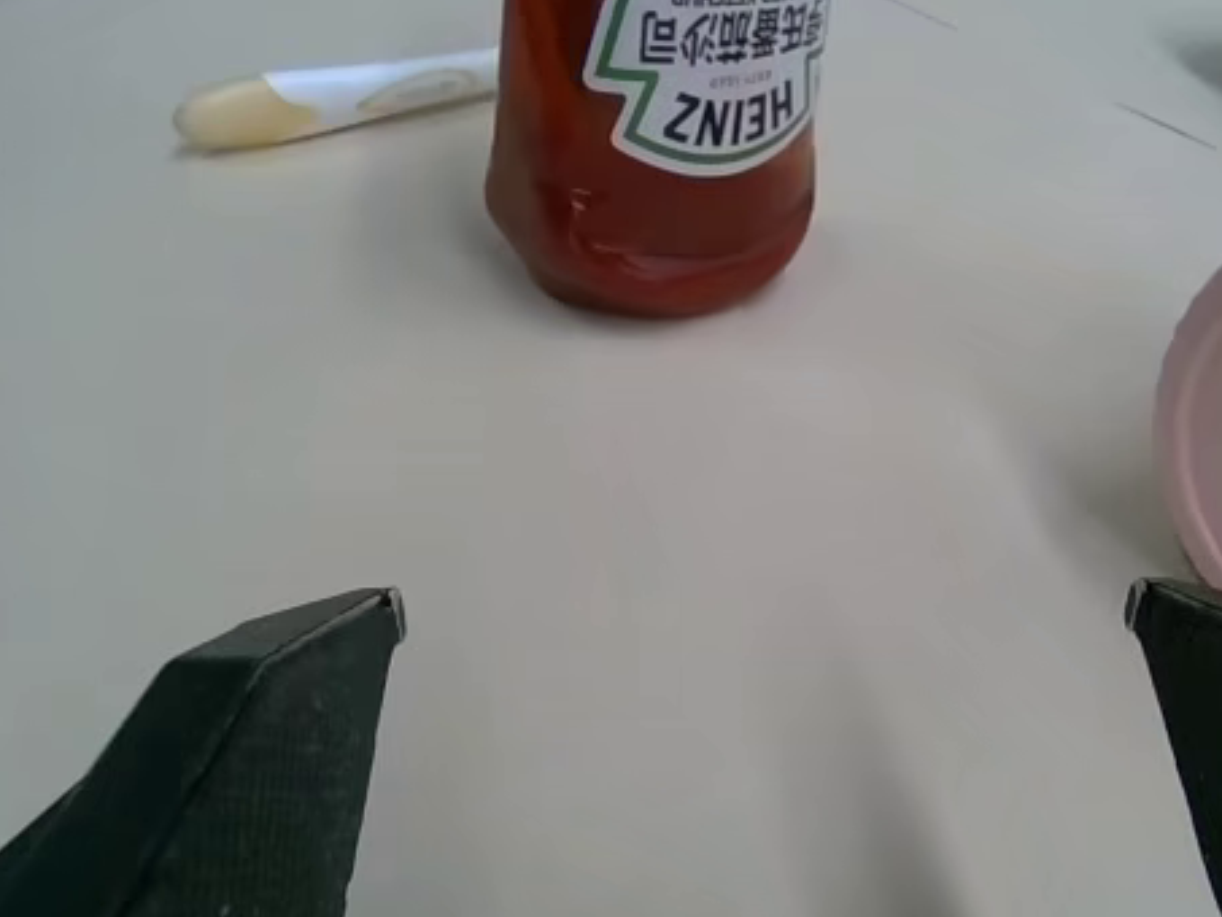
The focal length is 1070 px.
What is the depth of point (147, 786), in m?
0.06
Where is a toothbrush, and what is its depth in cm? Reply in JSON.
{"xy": [271, 109], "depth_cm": 24.8}
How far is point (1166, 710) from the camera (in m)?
0.10
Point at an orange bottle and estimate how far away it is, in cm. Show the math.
Location: (648, 190)
Edge pixels: (500, 91), (809, 117)
Apparent size = sqrt((809 - 500)^2 + (117 - 91)^2) = 310 px
Actual size ≈ 6.0 cm
Distance from the camera = focal length * actual size / apparent size = 1070 * 6.0 / 310 = 20.7 cm
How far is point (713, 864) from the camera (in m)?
0.14
